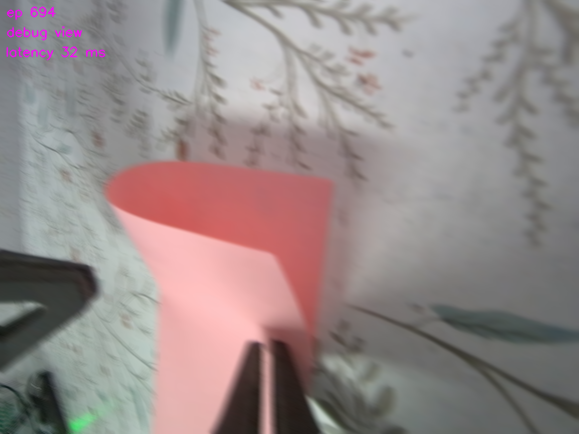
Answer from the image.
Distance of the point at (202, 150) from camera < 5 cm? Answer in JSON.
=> {"estimate": false}
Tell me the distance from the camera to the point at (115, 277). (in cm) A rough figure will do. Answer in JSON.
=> {"estimate_cm": 18}
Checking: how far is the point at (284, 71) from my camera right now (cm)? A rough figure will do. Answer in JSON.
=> {"estimate_cm": 8}
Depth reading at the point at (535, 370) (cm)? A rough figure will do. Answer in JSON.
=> {"estimate_cm": 6}
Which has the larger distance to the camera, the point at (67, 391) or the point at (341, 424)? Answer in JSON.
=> {"estimate": "point at (67, 391)"}
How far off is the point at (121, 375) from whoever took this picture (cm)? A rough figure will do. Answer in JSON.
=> {"estimate_cm": 19}
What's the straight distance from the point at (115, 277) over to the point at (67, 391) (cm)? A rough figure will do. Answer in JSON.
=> {"estimate_cm": 25}
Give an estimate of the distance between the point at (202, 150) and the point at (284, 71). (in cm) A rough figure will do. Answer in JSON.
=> {"estimate_cm": 5}
